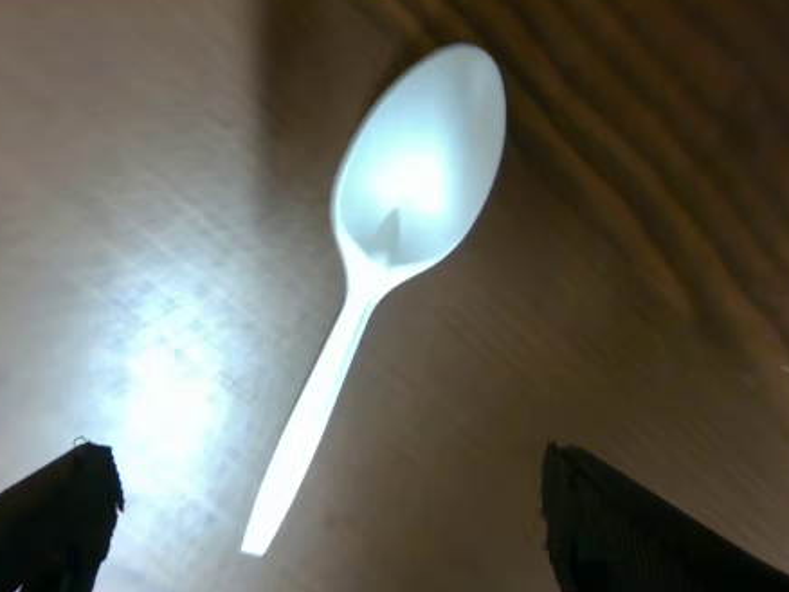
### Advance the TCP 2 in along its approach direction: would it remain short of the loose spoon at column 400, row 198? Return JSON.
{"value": true}

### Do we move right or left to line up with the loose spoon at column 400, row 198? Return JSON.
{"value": "right"}

